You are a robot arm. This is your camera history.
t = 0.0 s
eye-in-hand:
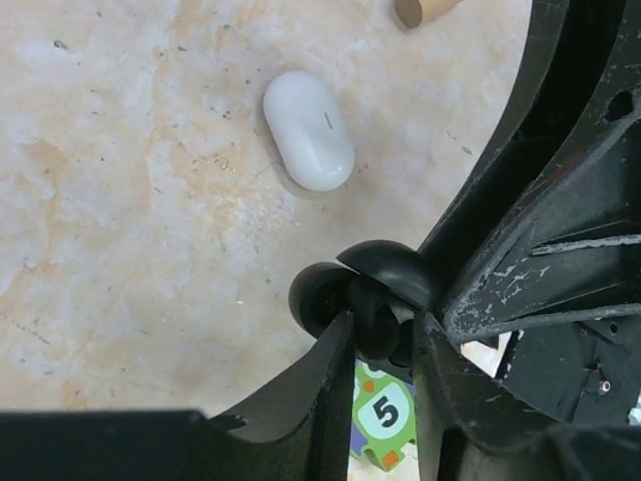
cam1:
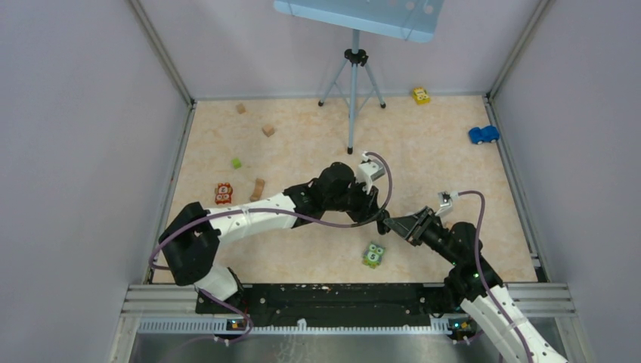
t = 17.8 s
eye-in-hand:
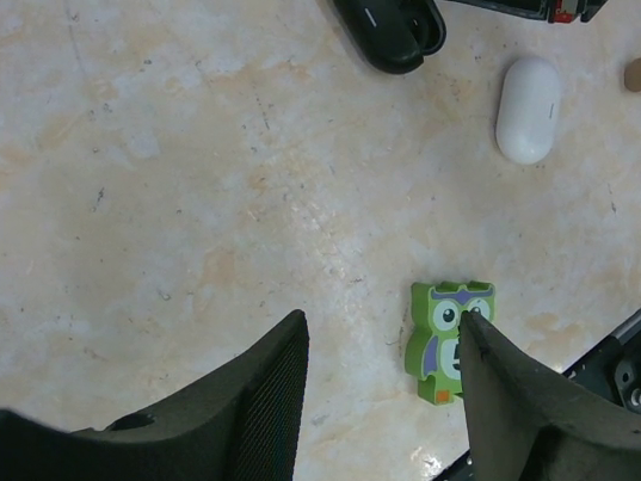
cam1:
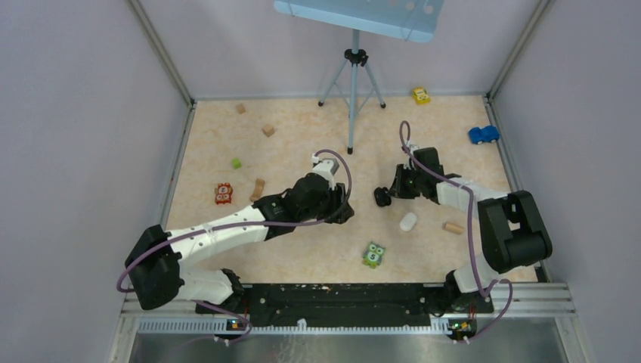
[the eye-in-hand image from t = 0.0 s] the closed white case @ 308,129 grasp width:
39 mm
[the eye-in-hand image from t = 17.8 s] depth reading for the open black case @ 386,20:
264 mm
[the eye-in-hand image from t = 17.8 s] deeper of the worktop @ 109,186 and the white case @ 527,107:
The white case
